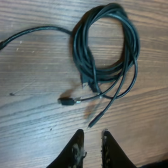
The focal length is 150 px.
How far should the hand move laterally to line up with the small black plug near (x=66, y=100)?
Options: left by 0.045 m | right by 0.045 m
left by 0.045 m
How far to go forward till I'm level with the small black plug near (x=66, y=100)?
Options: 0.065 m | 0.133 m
0.133 m
